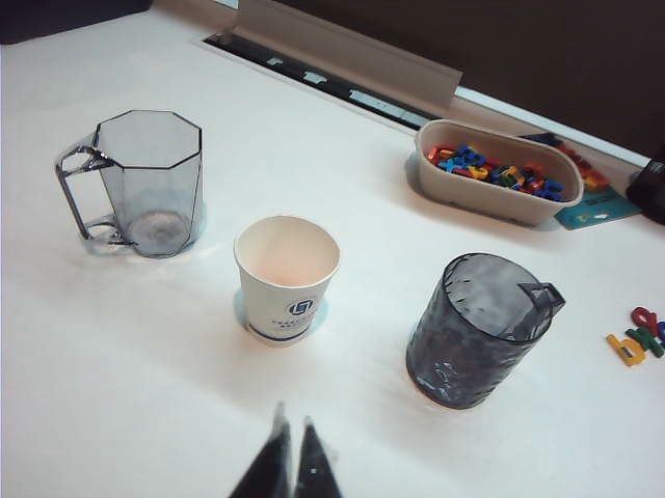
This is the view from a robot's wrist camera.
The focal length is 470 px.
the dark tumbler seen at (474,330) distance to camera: 0.298 meters
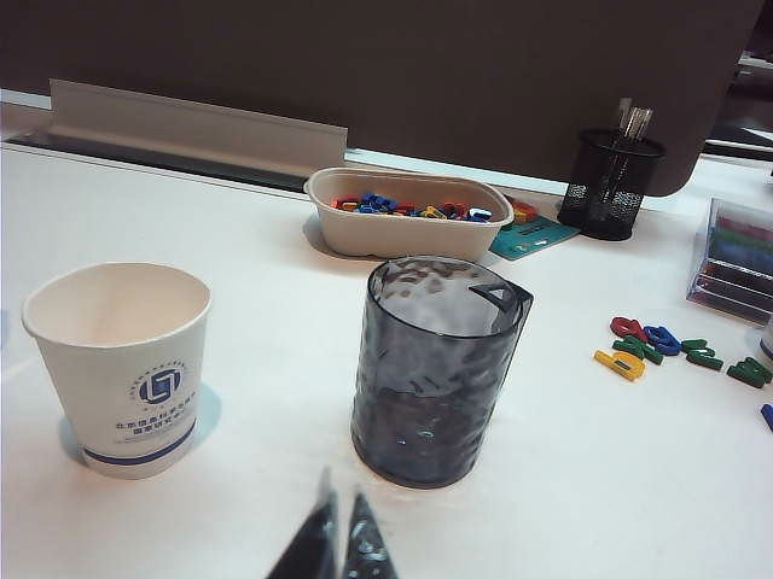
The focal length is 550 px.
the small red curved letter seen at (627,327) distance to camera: 0.439 meters
